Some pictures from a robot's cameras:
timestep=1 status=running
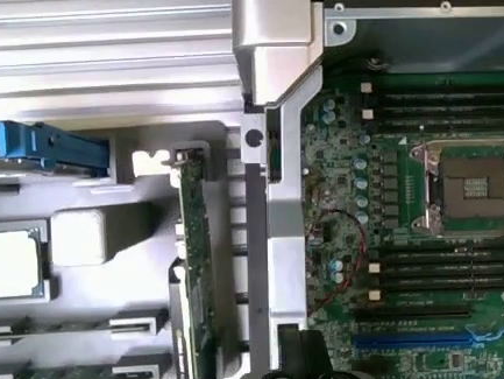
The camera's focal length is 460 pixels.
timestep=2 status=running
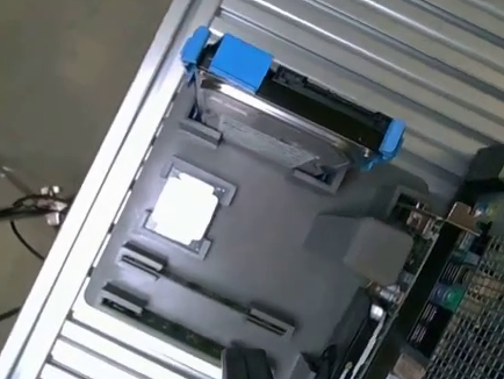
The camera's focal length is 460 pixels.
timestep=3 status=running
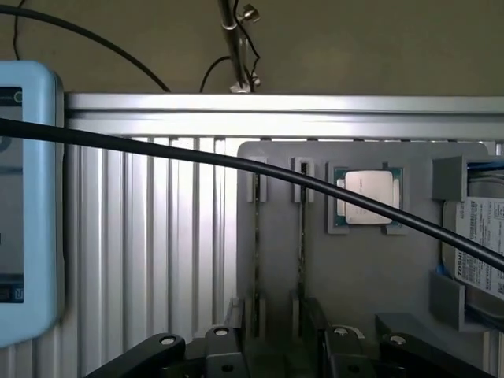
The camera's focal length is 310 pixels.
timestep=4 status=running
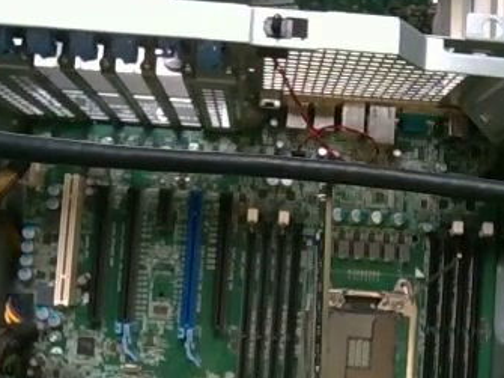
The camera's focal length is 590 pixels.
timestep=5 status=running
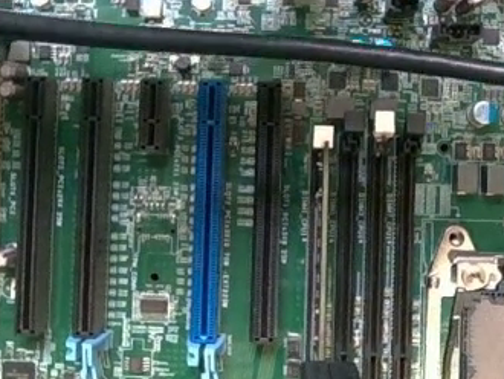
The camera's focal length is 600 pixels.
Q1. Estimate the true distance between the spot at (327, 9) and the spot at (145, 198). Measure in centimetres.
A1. 9

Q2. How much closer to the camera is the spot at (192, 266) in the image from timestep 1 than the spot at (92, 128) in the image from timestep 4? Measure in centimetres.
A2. 11

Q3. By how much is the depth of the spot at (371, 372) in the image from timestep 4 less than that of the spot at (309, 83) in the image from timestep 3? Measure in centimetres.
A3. 70

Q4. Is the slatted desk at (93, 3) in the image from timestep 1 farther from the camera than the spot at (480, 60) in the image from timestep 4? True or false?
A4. True

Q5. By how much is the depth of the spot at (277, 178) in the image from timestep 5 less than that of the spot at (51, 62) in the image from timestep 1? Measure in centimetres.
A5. 17

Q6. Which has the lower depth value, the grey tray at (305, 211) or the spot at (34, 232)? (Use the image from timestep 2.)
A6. grey tray at (305, 211)

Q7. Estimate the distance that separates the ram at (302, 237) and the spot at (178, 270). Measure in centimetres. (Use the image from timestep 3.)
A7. 11

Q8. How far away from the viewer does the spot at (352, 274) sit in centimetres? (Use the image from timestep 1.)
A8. 36

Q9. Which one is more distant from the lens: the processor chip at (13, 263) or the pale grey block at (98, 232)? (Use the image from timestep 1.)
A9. processor chip

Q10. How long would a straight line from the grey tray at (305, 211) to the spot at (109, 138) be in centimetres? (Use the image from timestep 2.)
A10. 17

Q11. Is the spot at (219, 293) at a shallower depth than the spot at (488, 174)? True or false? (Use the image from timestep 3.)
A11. False

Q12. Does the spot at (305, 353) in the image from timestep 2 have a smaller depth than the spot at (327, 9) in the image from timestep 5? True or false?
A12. False

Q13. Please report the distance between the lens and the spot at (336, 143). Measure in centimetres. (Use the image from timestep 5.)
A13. 21

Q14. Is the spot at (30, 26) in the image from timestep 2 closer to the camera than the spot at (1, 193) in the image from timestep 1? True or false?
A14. False

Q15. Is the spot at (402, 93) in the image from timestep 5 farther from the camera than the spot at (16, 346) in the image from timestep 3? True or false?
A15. False

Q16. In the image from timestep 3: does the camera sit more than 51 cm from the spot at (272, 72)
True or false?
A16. True

